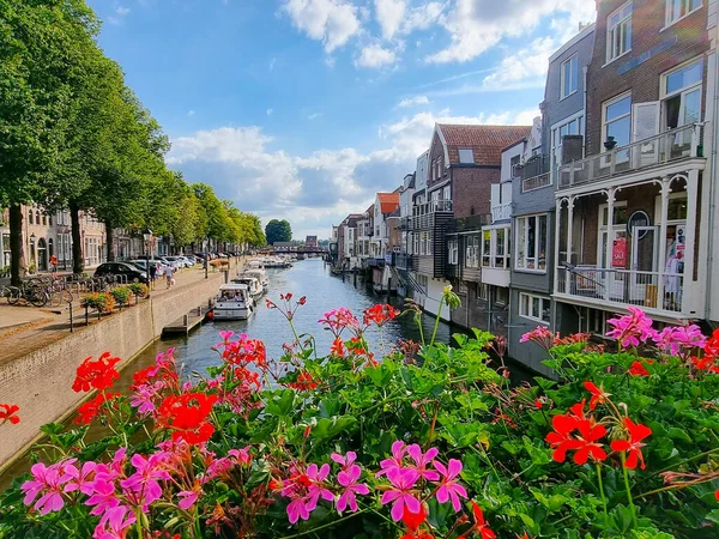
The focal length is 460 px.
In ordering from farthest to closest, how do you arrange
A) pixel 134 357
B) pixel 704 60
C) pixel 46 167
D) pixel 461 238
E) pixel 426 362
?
pixel 461 238, pixel 134 357, pixel 46 167, pixel 704 60, pixel 426 362

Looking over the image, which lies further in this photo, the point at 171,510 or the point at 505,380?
the point at 505,380

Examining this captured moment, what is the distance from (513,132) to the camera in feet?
116

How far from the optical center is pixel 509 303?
20.0m

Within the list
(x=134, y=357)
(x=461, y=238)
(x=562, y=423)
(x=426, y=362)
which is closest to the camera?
(x=562, y=423)

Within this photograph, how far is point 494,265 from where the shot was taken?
22.2 m

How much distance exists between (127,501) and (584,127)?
17965 mm

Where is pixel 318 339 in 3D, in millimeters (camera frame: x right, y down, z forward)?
(-2000, 3391, 22188)

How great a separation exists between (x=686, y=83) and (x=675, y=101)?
616mm

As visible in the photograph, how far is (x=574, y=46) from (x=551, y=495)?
63.9 feet

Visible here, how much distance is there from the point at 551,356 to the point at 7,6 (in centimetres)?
2096

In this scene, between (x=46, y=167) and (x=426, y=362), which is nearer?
(x=426, y=362)

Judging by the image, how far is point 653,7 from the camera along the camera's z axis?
12891mm

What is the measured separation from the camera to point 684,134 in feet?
36.9

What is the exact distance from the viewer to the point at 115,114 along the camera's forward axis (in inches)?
1022

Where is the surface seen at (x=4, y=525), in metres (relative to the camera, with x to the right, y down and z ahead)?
(-1.19, 0.86, 1.54)

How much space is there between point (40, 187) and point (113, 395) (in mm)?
19389

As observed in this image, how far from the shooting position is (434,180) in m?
35.9

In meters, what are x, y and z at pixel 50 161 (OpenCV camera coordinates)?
(-11.23, -3.95, 16.69)

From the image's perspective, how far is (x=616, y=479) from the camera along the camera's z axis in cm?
179

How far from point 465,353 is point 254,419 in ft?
3.68

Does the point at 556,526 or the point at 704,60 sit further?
the point at 704,60

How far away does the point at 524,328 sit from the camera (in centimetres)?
1862
